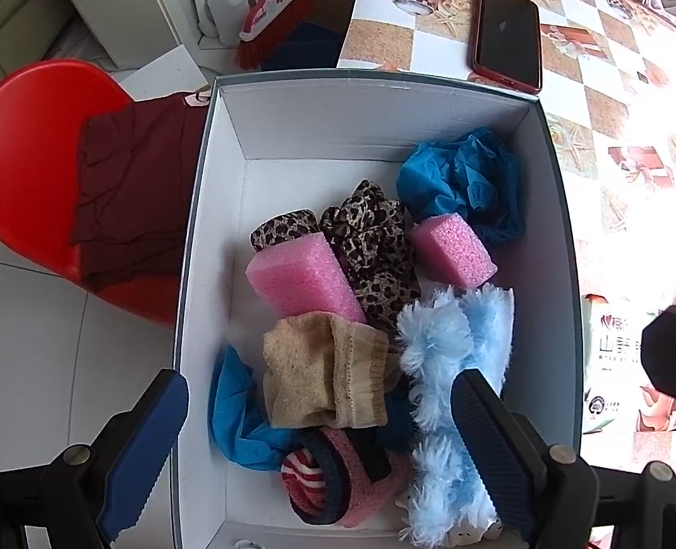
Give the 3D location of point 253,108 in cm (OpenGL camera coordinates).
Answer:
(-5.4, 10.8, -23.1)

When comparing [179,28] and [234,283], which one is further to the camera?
[179,28]

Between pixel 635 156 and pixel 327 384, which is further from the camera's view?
pixel 635 156

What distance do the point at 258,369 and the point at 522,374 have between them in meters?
0.178

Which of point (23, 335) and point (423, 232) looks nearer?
point (423, 232)

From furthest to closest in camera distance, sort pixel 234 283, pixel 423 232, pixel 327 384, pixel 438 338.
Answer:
pixel 234 283
pixel 423 232
pixel 327 384
pixel 438 338

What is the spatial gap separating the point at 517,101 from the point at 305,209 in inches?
6.36

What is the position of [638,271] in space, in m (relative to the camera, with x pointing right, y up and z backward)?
(0.284, 0.002, -0.286)

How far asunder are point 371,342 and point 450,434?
2.43 inches

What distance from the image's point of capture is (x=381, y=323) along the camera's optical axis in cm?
24.1

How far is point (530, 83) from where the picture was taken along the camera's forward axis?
0.315 metres

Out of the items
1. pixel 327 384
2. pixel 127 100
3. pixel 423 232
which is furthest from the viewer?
pixel 127 100

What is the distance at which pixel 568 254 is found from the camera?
184mm

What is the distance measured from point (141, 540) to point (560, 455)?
40.70 inches

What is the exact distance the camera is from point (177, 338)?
0.542 feet

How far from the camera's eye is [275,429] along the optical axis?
0.704 feet

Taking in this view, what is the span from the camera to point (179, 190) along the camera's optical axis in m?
0.547

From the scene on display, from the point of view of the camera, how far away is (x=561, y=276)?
191mm

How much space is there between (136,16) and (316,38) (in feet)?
1.605

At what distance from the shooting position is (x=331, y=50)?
2.930ft

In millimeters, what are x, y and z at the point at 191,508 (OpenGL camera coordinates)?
(-76, -125, -169)

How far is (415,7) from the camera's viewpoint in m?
0.341

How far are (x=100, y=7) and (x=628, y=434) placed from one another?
1.265 m
